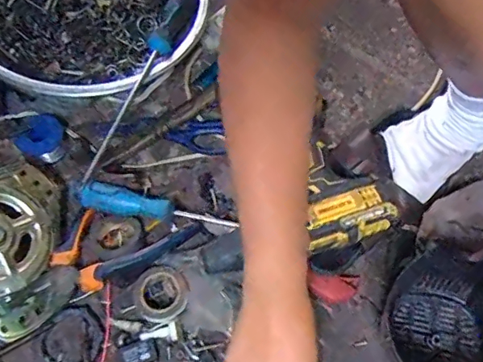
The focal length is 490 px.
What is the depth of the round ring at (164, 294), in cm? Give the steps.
Opposite edges: (160, 265), (160, 324)
Real span: about 5.9 cm
Span in pixels = 324 - 265 = 59 px
Distance from the camera = focal length * real span / span in pixels = 490 * 5.9 / 59 = 49.0 cm
